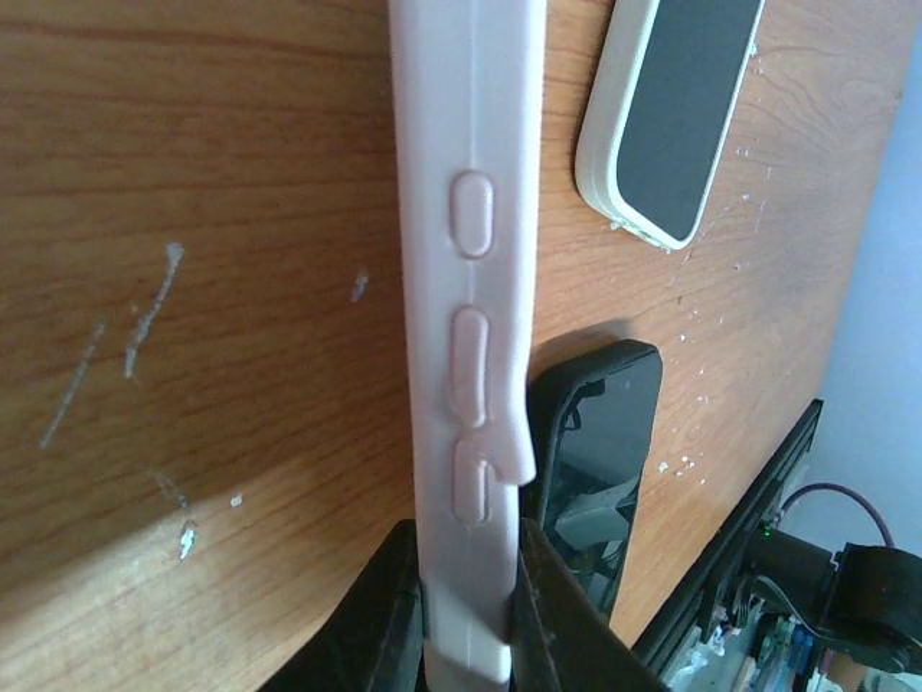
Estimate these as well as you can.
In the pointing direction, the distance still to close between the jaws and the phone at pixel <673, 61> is 10.3 cm.
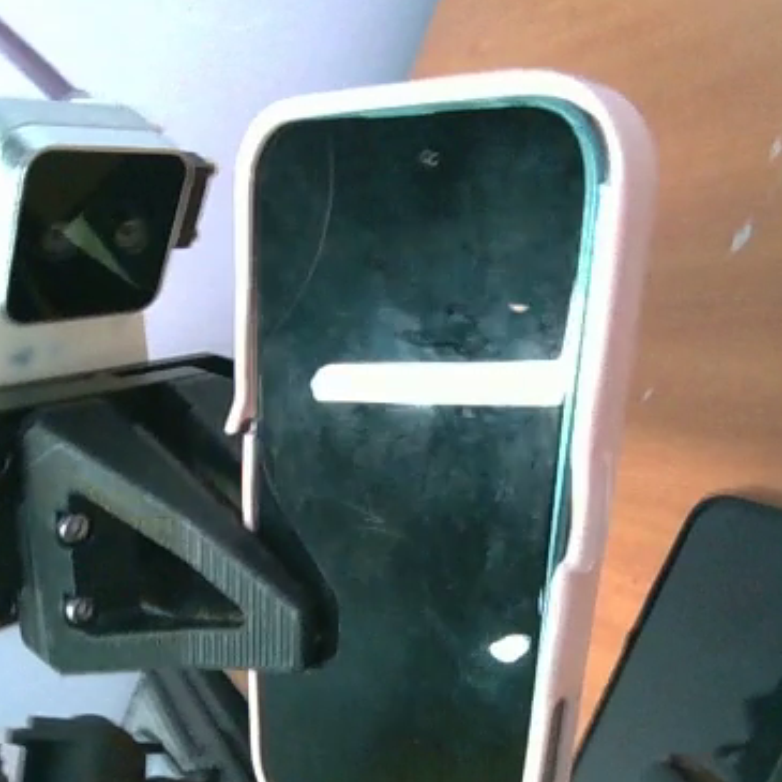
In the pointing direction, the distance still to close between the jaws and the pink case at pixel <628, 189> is 4.0 cm.
